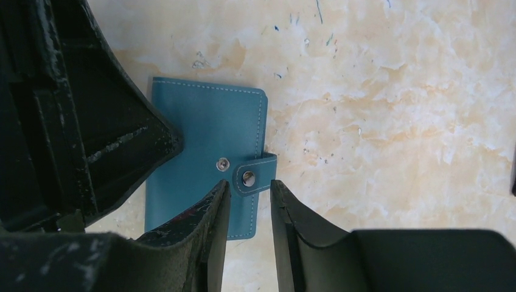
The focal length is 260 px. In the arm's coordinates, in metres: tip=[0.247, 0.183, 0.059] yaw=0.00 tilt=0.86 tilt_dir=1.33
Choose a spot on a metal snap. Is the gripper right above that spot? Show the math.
Metal snap: pixel (247, 177)
Where the gripper would land: (239, 176)
Gap right in the image: about 0.006 m
Gap up in the image: about -0.002 m
Image right, in the arm's axes = (cos(yaw), sin(yaw)) = (cos(0.00), sin(0.00)) = (1.000, 0.000)
Image up, in the arm's axes = (-sin(yaw), cos(yaw)) = (0.000, 1.000)
Move = gap right * image right + gap up * image up = 0.006 * (1.000, 0.000) + (-0.002) * (0.000, 1.000) = (0.006, -0.002) m
Goal = tip + move = (0.247, 0.183) + (0.006, -0.002) = (0.253, 0.181) m
Distance to move = sqrt(0.006^2 + (-0.002)^2) = 0.006 m
Lined up (within 0.02 m)? 0.006 < 0.02, so yes
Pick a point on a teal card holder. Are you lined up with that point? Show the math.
Teal card holder: pixel (215, 112)
Where the gripper would land: (239, 176)
Gap right in the image: about -0.017 m
Gap up in the image: about 0.042 m
Image right, in the arm's axes = (cos(yaw), sin(yaw)) = (cos(0.00), sin(0.00)) = (1.000, 0.000)
Image up, in the arm's axes = (-sin(yaw), cos(yaw)) = (0.000, 1.000)
Move = gap right * image right + gap up * image up = -0.017 * (1.000, 0.000) + 0.042 * (0.000, 1.000) = (-0.017, 0.042) m
Goal = tip + move = (0.247, 0.183) + (-0.017, 0.042) = (0.230, 0.225) m
Distance to move = sqrt((-0.017)^2 + 0.042^2) = 0.045 m
Lined up (within 0.02 m)? 0.045 >= 0.02, so no
